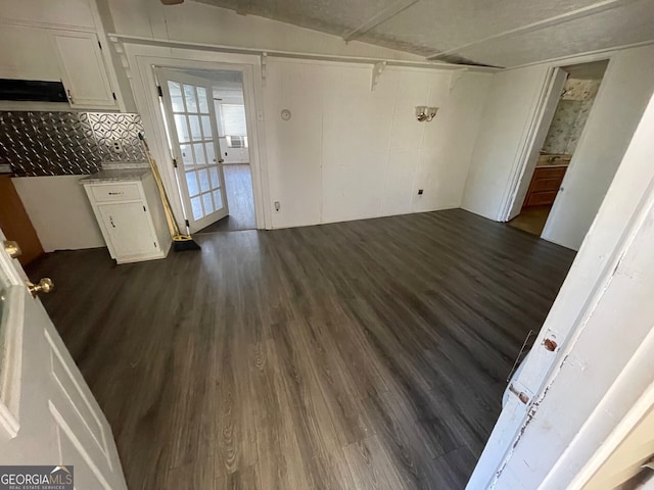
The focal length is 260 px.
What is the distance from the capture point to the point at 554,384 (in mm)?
508

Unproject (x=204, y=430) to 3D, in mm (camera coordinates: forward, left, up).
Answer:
(1333, 626, -951)

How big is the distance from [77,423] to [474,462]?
1616 mm

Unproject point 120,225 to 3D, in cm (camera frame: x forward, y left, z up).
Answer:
(272, 217, 21)

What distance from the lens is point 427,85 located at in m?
3.91

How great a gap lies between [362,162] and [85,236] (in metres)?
3.75

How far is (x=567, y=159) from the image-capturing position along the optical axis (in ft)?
16.4

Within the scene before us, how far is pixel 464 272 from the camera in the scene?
2883 mm

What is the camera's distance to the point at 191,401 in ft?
4.81

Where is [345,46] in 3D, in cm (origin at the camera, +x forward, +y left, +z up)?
(327, -24, 250)

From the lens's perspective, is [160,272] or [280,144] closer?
[160,272]

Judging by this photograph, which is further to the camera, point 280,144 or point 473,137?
point 473,137

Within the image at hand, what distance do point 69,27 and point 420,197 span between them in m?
4.75

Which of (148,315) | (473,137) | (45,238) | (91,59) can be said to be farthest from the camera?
(473,137)

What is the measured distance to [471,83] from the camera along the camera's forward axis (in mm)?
4156

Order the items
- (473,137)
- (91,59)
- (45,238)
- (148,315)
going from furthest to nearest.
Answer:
(473,137) > (45,238) > (91,59) > (148,315)

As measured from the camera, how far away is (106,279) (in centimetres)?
257

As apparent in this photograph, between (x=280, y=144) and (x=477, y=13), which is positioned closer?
(x=477, y=13)

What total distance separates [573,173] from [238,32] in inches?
173

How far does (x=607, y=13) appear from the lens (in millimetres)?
2076

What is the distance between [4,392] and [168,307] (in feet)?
6.16

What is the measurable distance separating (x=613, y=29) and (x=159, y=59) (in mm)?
4405

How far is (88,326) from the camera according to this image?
198cm
